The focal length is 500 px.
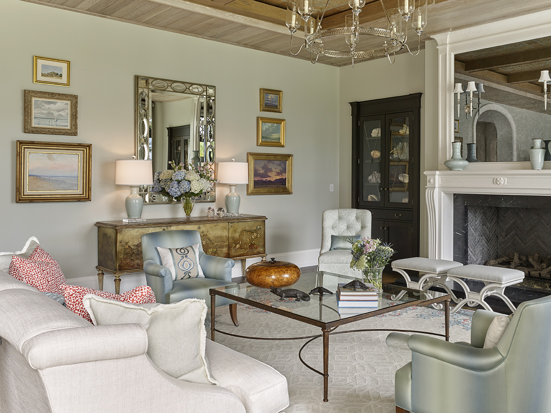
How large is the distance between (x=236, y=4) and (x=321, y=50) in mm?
2155

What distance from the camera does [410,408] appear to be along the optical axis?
2.21m

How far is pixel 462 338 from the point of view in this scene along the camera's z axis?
384cm

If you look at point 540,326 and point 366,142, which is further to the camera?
point 366,142

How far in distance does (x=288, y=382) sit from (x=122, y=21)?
13.4 ft

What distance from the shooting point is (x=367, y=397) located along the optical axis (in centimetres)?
280

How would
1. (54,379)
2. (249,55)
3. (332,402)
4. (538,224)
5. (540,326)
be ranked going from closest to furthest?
1. (54,379)
2. (540,326)
3. (332,402)
4. (538,224)
5. (249,55)

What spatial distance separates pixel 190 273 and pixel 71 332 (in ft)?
8.94

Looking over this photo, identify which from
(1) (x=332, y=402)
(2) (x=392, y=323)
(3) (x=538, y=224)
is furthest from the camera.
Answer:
(3) (x=538, y=224)

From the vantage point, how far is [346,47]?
629 centimetres

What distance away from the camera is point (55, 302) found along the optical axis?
1.83 meters

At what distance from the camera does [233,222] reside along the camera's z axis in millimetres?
5568

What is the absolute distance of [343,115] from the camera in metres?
7.27

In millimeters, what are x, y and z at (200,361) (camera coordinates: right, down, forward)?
(-277, 573, 1866)

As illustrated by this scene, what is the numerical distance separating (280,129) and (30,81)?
10.0 feet

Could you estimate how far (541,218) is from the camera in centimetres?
503

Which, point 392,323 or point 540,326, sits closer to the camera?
point 540,326

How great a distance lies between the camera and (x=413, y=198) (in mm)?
6325

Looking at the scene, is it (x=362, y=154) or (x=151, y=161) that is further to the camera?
(x=362, y=154)

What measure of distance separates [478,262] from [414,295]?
2637 mm

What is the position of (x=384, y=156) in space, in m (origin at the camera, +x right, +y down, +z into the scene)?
(1.45, -0.66, 6.69)

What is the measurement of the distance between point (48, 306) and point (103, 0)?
385 cm

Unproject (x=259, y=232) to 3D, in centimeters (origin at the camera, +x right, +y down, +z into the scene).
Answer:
(-18, 30, 583)
